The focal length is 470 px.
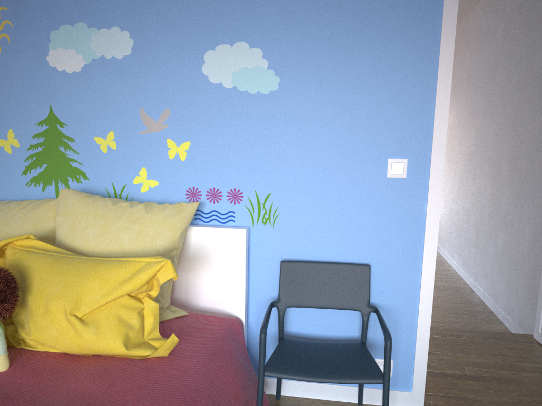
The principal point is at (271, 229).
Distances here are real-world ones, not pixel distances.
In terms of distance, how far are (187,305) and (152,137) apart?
78cm

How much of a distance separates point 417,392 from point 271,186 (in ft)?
3.75

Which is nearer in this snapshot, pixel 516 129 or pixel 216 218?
pixel 216 218

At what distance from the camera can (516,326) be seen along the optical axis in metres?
3.74

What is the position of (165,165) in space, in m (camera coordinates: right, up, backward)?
(-0.48, 0.29, -2.14)

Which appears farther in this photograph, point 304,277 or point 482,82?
point 482,82

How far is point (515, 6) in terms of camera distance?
13.6 ft

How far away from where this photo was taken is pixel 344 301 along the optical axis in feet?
6.68

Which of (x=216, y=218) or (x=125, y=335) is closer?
(x=125, y=335)

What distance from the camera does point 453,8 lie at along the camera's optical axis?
6.04 feet

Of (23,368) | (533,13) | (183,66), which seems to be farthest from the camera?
(533,13)

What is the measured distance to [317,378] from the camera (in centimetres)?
175

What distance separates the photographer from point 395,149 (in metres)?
1.97

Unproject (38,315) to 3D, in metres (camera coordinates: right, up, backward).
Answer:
(-0.76, -0.28, -1.53)

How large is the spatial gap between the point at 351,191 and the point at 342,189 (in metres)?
0.04

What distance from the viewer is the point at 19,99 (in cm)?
219

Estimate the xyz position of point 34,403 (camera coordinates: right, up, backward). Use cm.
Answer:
(-64, -48, -128)

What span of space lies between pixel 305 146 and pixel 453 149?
15.9 ft

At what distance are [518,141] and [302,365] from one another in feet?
10.2

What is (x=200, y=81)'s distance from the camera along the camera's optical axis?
6.72 feet

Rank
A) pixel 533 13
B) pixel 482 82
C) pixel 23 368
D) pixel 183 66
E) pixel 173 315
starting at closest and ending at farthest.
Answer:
1. pixel 23 368
2. pixel 173 315
3. pixel 183 66
4. pixel 533 13
5. pixel 482 82

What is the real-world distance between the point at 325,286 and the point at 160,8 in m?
1.40

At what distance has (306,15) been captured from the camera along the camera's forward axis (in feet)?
6.36
